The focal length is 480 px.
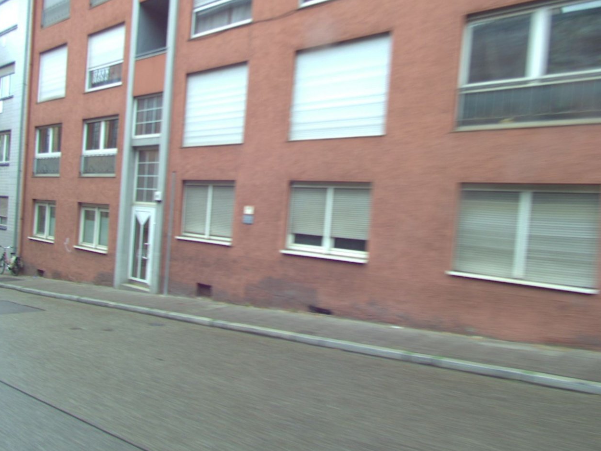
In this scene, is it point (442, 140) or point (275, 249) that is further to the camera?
point (275, 249)

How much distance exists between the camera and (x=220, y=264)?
11.4 meters

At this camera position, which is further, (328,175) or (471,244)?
(328,175)

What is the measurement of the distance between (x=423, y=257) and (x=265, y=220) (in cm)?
363

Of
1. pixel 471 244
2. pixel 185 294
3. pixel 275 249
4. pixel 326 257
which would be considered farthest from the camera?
pixel 185 294

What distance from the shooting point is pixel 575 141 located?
7.34 metres

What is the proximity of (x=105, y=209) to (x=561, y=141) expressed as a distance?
12.3 m

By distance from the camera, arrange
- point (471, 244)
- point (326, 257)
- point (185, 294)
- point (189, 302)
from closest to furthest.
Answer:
point (471, 244), point (326, 257), point (189, 302), point (185, 294)

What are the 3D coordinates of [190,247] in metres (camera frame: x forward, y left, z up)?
(12.05, 2.83, -0.53)

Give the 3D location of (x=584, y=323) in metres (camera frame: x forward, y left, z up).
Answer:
(7.20, -3.95, -1.34)

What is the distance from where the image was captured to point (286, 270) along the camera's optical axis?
10250 mm

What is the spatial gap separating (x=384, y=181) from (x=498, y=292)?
2.66 metres

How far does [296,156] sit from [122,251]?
6.61m

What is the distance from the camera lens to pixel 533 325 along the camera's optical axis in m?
7.56

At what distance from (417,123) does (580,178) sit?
2604mm

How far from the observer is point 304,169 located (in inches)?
396

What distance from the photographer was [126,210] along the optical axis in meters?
13.7

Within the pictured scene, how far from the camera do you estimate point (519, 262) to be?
25.7 feet

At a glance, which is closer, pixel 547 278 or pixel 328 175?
pixel 547 278

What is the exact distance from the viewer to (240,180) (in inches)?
437

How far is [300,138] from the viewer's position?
10.2 metres

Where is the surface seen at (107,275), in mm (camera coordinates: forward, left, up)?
(14230, 5952, -1498)

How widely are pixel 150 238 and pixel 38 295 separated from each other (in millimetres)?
3628
